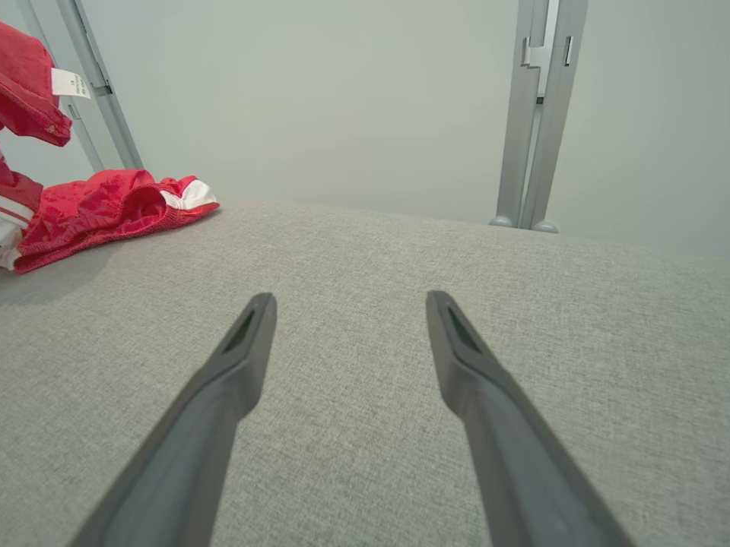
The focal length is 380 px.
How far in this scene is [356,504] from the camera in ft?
0.505

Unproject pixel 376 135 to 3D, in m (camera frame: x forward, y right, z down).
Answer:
(0.672, 0.019, -0.247)

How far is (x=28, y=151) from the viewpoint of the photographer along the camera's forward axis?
2.656 ft

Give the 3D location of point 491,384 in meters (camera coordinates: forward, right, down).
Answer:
(0.079, 0.026, 0.023)

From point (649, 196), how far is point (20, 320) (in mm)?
745

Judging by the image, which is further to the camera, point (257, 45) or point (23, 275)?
point (257, 45)

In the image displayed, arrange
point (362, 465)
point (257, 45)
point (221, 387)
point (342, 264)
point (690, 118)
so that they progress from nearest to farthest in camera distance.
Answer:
point (221, 387) < point (362, 465) < point (342, 264) < point (690, 118) < point (257, 45)

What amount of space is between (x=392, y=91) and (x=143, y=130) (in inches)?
28.95

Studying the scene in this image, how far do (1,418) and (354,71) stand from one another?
639 mm

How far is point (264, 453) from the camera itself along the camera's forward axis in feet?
0.573

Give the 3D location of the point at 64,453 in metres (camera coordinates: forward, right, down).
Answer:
(0.183, -0.160, 0.097)

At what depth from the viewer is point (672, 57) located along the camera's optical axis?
1.498 ft

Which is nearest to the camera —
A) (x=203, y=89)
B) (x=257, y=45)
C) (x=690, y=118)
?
(x=690, y=118)

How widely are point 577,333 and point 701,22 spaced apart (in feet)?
1.500

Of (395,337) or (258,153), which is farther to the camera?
(258,153)

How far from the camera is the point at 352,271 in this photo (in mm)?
296

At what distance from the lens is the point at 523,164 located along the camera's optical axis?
0.596 meters

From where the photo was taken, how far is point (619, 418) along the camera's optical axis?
0.586ft

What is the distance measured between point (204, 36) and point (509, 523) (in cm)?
90.8

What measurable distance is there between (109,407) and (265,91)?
686mm

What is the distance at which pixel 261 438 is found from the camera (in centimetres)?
18.1

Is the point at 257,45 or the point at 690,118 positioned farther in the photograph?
the point at 257,45

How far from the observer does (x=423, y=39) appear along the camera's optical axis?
0.560m
